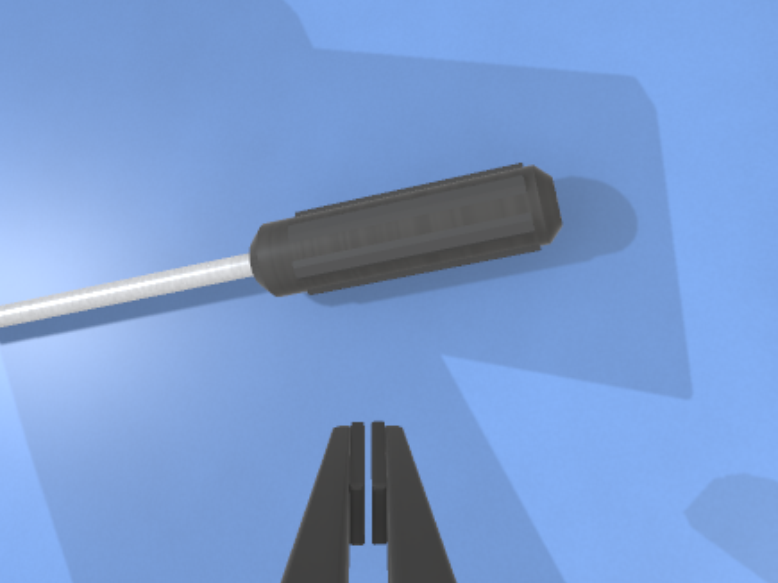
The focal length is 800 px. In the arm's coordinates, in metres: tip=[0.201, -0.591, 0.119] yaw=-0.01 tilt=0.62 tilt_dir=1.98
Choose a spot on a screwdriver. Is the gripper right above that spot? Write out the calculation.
Screwdriver: at (344, 245)
Going straight down, the gripper lands at: (433, 433)
Offset right in the picture ≈ -0.012 m
Offset up in the picture ≈ 0.036 m
Picture right, in the arm's axes = (cos(yaw), sin(yaw)) = (cos(-0.01), sin(-0.01)) = (1.000, -0.010)
Picture up, in the arm's axes = (-sin(yaw), cos(yaw)) = (0.010, 1.000)
Move = offset right · picture right + offset up · picture up = -0.012 · (1.000, -0.010) + 0.036 · (0.010, 1.000) = (-0.012, 0.036) m
Goal = tip + move = (0.201, -0.591) + (-0.012, 0.036) = (0.189, -0.555) m
Length of the move = √((-0.012)² + 0.036²) = 0.038 m
Lined up (within 0.02 m)? 0.038 ≥ 0.02, so no
